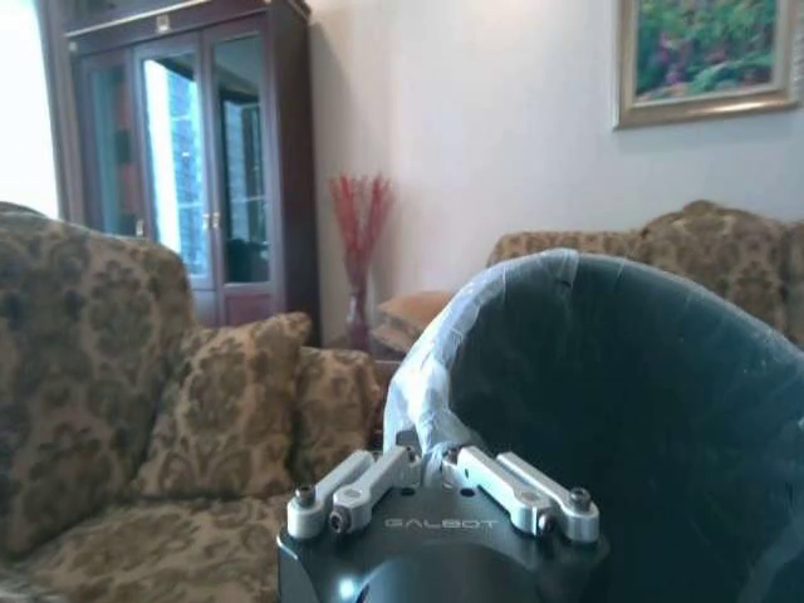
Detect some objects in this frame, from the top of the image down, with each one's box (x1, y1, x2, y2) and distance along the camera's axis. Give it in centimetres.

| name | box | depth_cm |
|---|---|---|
| gold framed painting | [616, 0, 804, 128] | 206.4 |
| dark wood cabinet | [65, 0, 319, 338] | 242.6 |
| red dried branches | [330, 175, 392, 290] | 247.3 |
| brown floral cushion | [637, 201, 788, 333] | 181.0 |
| brown floral sofa | [489, 201, 804, 344] | 178.9 |
| brown floral sofa | [0, 205, 379, 603] | 106.7 |
| brown floral cushion | [0, 212, 192, 554] | 103.0 |
| brown floral cushion | [487, 231, 638, 266] | 192.1 |
| glass vase | [347, 283, 369, 352] | 240.4 |
| brown floral cushion | [136, 314, 310, 497] | 103.3 |
| brown floral cushion | [291, 348, 381, 484] | 112.1 |
| brown floral cushion | [25, 496, 288, 603] | 81.2 |

